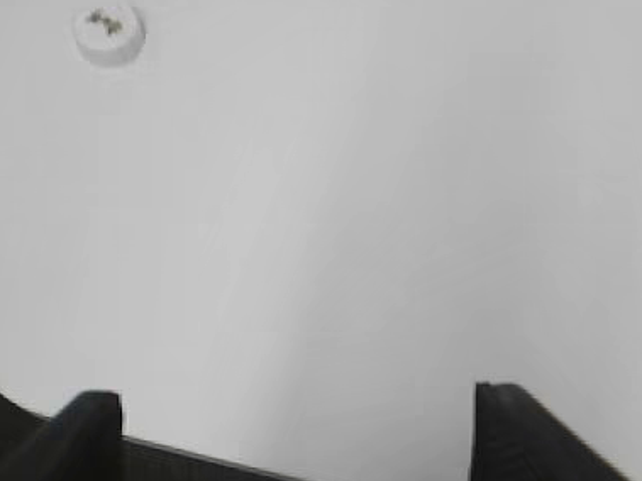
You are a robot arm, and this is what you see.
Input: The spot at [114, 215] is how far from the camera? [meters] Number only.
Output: 0.344
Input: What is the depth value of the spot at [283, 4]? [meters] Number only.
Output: 0.384
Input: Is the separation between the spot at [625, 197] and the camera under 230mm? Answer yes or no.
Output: No
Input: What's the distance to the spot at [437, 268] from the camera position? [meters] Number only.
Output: 0.344
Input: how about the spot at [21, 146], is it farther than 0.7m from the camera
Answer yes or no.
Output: No
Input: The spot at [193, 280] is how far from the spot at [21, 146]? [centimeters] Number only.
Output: 9.5
